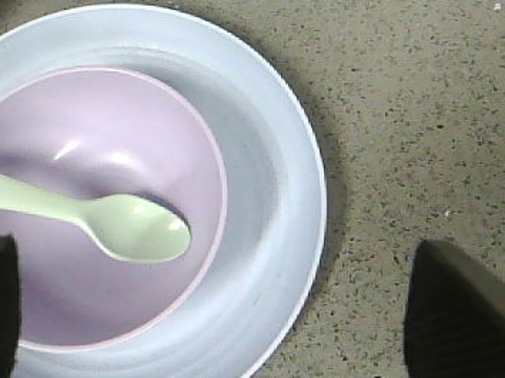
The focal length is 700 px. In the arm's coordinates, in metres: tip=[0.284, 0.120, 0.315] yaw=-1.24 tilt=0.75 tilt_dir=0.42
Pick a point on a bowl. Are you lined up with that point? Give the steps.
Bowl: at (84, 131)
Where the gripper would land, going straight down: (247, 355)
Offset right in the image ≈ -0.087 m
Offset up in the image ≈ 0.111 m
Image right, in the arm's axes = (cos(yaw), sin(yaw)) = (cos(-1.24), sin(-1.24)) = (0.325, -0.946)
Image up, in the arm's axes = (-sin(yaw), cos(yaw)) = (0.946, 0.325)
Move = offset right * image right + offset up * image up = -0.087 * (0.325, -0.946) + 0.111 * (0.946, 0.325) = (0.077, 0.118) m
Goal = tip + move = (0.284, 0.120) + (0.077, 0.118) = (0.361, 0.238) m
Distance to move = sqrt(0.077^2 + 0.118^2) = 0.141 m
Lined up (within 0.02 m)? 0.141 >= 0.02, so no
